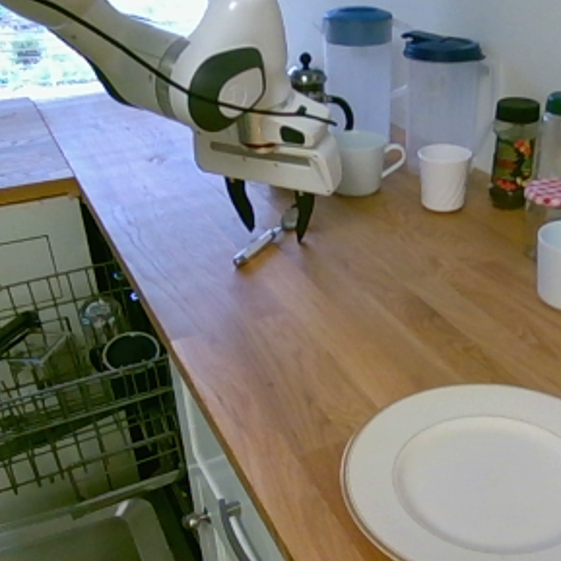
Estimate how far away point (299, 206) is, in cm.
100.3
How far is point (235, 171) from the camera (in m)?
0.988
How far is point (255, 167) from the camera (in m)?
0.971
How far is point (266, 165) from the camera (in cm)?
96.2
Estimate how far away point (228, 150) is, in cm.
97.0
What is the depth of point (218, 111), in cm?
79.1
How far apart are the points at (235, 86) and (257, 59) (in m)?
0.042
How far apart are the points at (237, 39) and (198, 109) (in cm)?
8.9
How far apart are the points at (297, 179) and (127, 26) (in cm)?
26.4
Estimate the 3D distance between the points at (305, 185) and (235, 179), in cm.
11.1
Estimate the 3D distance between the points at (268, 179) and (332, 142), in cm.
10.4
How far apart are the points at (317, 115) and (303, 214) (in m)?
0.146
